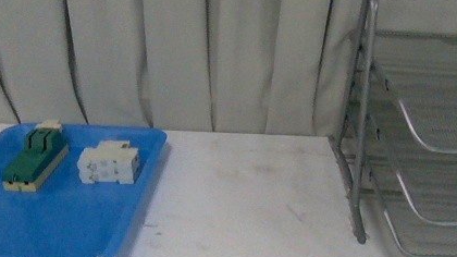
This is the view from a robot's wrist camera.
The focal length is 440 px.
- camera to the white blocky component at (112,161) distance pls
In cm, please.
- 58.0 cm
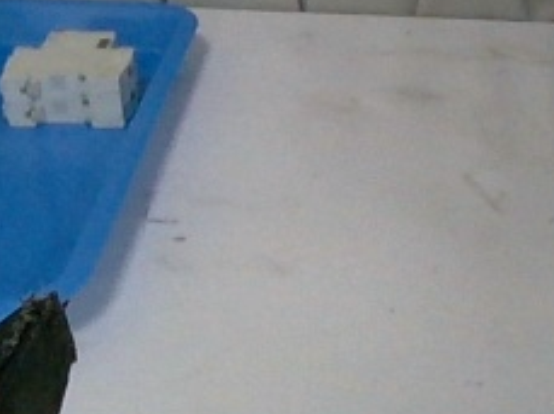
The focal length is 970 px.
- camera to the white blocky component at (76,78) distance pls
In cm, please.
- 58.0 cm
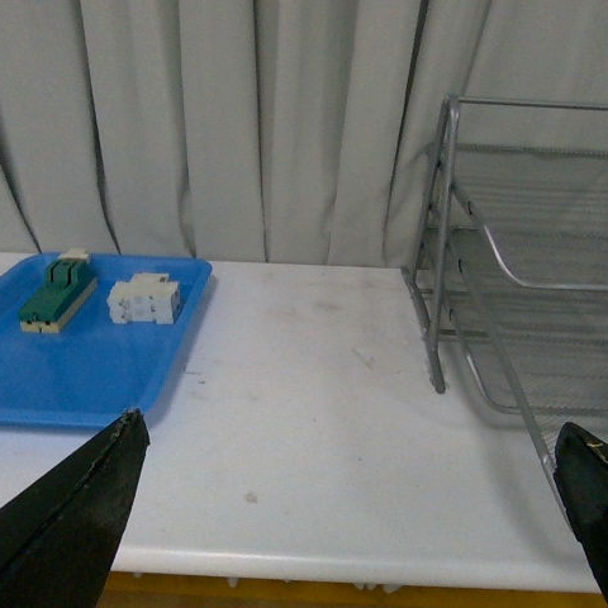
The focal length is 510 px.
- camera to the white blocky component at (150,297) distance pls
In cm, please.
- 57.6 cm
